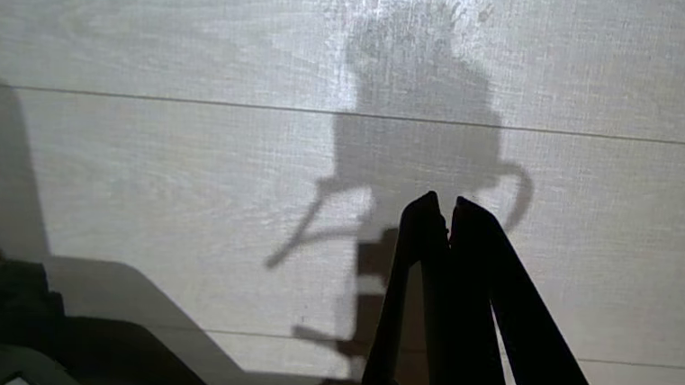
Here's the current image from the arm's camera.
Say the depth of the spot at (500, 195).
Roughly 46.8 cm.
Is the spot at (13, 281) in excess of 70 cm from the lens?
no
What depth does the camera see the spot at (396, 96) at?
Looks like 46.4 cm.
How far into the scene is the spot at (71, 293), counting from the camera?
I'd estimate 52.4 cm.
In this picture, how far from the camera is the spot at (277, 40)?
It's about 46.7 cm away.
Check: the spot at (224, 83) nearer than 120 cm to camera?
yes
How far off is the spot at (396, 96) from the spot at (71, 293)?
Just about 32.7 cm.
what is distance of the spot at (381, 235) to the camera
That's 48.5 cm.
